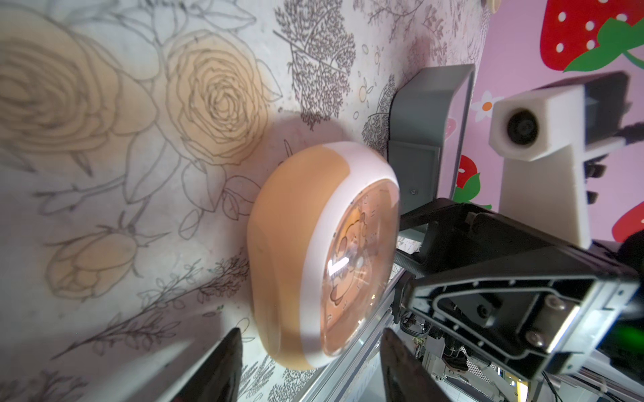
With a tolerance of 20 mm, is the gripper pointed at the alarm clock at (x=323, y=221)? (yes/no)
no
